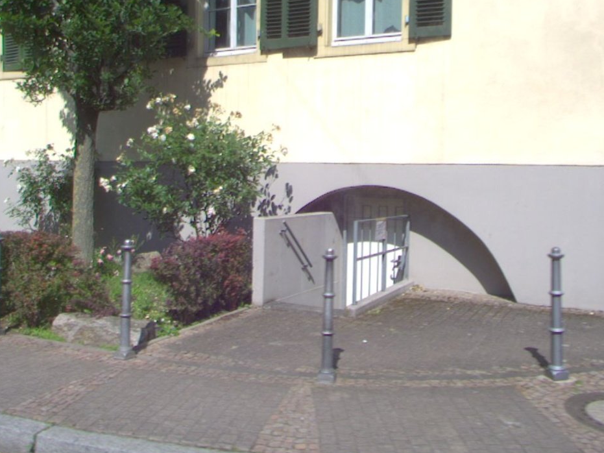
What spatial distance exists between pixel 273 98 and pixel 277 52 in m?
0.60

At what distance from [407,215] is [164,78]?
13.2ft

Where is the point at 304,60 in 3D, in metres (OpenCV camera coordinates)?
(0.04, -2.08, 8.15)

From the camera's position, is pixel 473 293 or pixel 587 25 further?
pixel 473 293

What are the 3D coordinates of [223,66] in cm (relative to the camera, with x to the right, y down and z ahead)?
(-109, -212, 870)

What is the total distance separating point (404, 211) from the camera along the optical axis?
27.4 ft

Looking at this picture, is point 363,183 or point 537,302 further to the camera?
point 363,183

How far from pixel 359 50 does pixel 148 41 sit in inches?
101

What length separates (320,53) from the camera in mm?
8027

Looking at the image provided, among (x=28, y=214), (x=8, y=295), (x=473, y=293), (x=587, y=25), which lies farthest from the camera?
(x=28, y=214)

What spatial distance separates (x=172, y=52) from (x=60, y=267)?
4233 millimetres

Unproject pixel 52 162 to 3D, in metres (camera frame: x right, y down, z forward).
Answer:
(-4.03, -1.00, 10.26)

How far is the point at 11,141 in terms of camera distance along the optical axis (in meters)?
10.8

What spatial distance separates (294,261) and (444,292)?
75.1 inches

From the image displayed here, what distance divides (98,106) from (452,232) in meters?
4.50

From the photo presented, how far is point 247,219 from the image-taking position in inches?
342

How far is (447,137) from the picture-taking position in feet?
24.3

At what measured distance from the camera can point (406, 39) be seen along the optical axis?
7.52 m

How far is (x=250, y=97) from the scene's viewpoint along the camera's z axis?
28.0 feet

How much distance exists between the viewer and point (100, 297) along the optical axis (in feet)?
19.5

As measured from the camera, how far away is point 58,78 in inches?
281

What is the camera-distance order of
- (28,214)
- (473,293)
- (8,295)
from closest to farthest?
(8,295), (473,293), (28,214)

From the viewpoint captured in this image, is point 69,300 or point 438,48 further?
point 438,48
